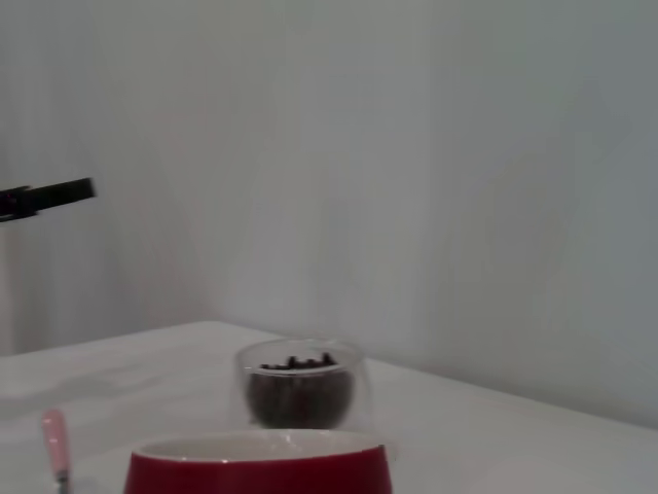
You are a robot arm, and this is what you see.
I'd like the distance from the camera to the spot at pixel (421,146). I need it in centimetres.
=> 60.1
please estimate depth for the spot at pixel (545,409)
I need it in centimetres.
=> 51.2
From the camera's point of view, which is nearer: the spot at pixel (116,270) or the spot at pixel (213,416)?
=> spot at pixel (213,416)
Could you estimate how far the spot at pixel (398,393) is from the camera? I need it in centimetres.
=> 56.1
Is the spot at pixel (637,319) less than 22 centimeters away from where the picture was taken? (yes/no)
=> no
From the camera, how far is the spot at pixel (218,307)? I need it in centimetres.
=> 88.4
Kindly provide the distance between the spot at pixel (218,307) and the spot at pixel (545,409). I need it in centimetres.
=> 50.5
